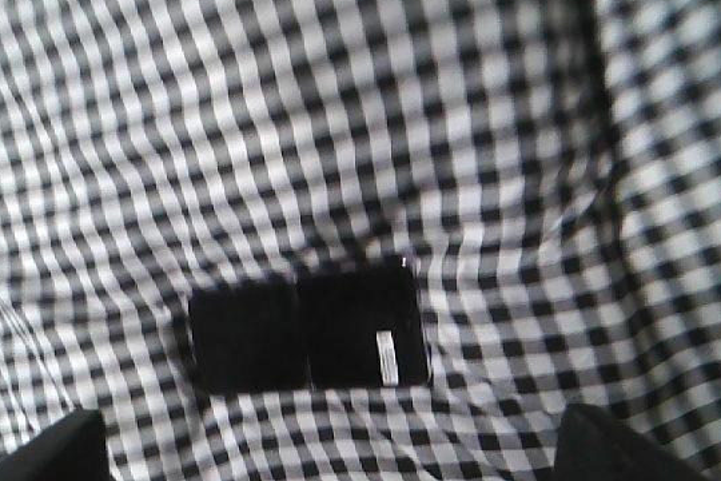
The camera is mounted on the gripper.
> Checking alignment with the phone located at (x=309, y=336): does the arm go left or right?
left
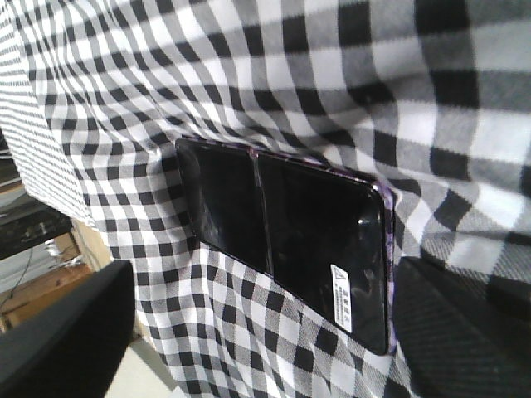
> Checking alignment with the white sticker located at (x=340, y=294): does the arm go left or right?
right
